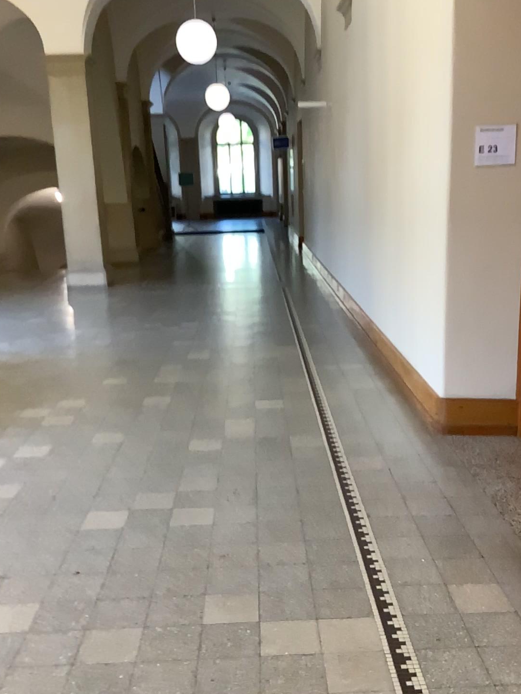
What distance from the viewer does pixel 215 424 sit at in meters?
4.80

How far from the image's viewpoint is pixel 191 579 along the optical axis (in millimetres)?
2974

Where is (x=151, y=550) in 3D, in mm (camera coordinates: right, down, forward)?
(-460, 860, 3218)

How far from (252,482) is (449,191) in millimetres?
1925

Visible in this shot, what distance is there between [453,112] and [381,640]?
287 cm

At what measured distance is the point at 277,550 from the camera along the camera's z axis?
3177mm

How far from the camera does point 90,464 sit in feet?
13.9

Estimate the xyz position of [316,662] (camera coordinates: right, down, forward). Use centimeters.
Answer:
(18, 101, 243)

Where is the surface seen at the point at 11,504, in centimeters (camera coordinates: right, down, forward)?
(-122, 77, 376)

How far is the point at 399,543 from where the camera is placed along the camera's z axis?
3.19 metres

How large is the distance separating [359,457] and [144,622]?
181 centimetres

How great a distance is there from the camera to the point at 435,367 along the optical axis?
4569mm

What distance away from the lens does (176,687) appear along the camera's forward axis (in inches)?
91.7

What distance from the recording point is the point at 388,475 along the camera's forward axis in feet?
12.9

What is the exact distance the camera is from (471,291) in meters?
4.36
